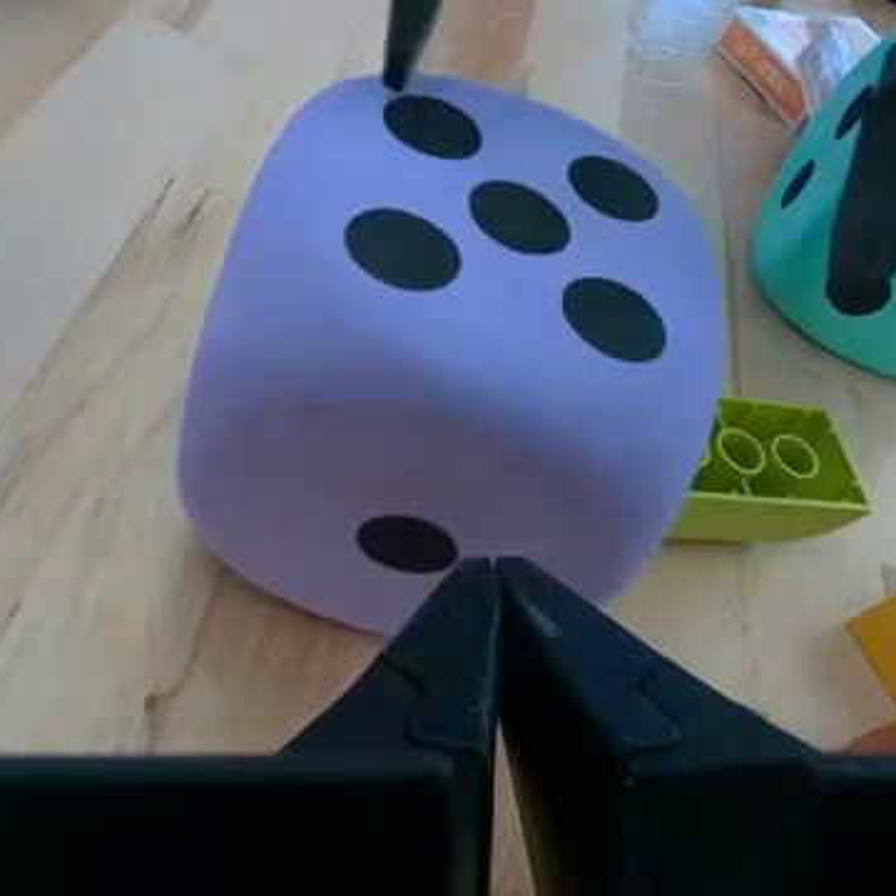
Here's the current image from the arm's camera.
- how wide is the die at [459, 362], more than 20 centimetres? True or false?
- false
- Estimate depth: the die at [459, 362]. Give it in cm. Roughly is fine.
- 11 centimetres
